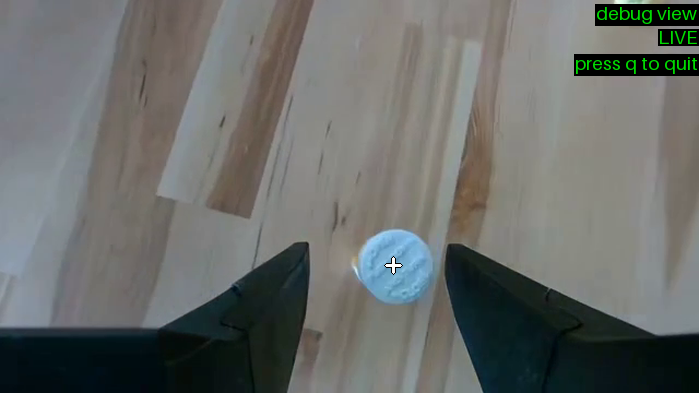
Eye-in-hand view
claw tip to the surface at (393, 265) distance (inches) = 1
